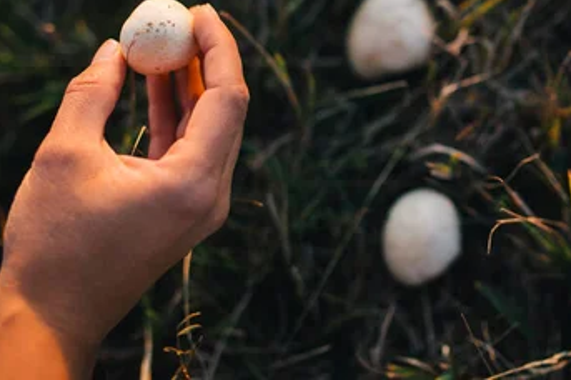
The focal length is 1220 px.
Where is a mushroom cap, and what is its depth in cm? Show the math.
Pixel: (422, 237)
Edge pixels: (408, 284), (433, 190)
Apparent size = sqrt((433 - 408)**2 + (284 - 190)**2) = 97 px
Actual size ~ 4.8 cm
Depth = focal length * actual size / apparent size = 1220 * 4.8 / 97 = 60.4 cm
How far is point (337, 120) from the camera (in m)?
0.66
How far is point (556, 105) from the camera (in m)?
0.61
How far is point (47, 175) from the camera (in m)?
0.50
